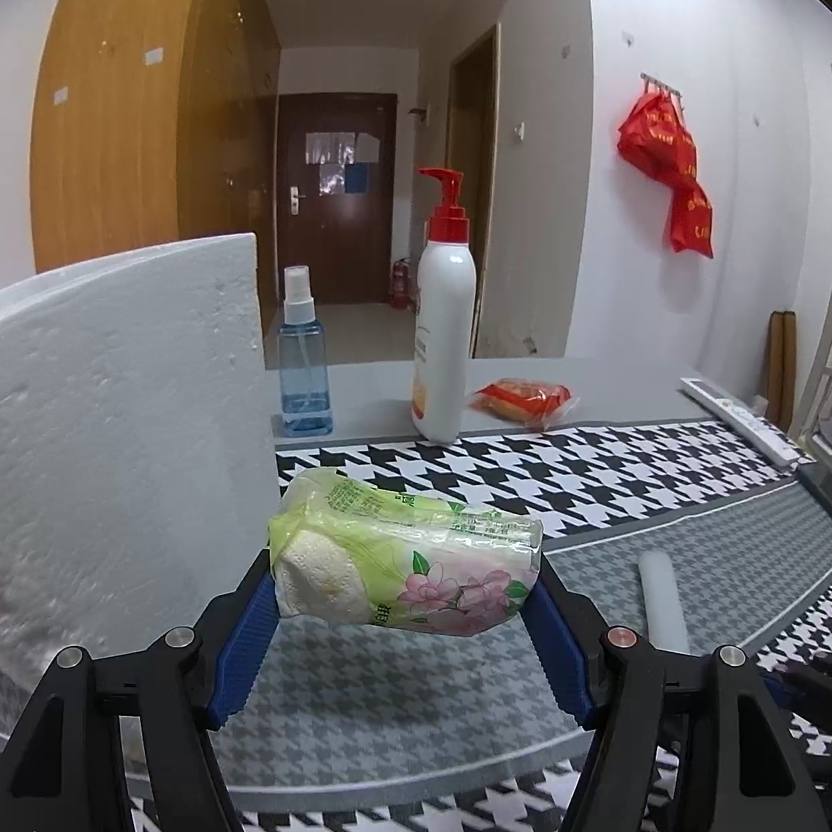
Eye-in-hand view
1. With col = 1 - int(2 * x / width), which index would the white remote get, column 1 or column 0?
column 0
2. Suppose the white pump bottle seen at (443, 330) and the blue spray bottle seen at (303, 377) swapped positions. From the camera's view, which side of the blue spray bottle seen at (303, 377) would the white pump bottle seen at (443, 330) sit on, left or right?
left
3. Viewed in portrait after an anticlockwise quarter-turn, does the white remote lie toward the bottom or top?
top
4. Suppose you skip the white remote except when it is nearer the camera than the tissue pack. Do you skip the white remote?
yes
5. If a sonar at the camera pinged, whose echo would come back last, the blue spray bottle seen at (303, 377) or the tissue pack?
the blue spray bottle
